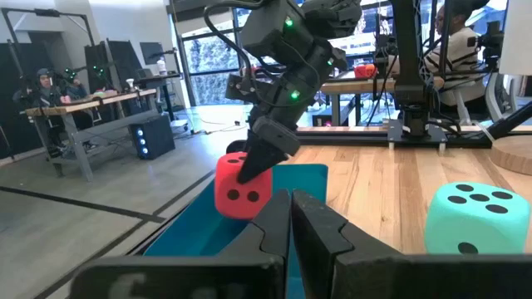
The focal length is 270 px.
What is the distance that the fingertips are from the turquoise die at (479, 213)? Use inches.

10.0

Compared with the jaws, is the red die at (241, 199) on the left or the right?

left

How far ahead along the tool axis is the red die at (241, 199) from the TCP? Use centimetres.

23.0

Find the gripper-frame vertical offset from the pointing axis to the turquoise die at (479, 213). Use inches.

3.6 down

